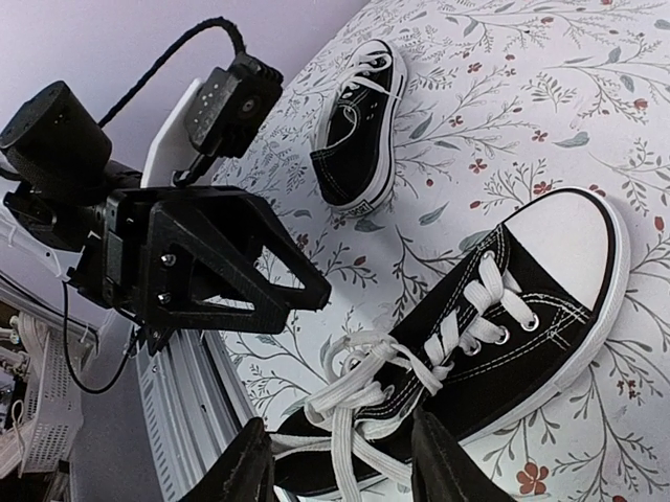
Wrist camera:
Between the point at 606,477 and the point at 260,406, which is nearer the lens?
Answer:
the point at 606,477
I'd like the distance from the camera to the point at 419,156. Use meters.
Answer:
approx. 0.300 metres
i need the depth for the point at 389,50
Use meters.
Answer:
approx. 0.363 metres
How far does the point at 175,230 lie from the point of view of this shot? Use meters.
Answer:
approx. 0.149 metres
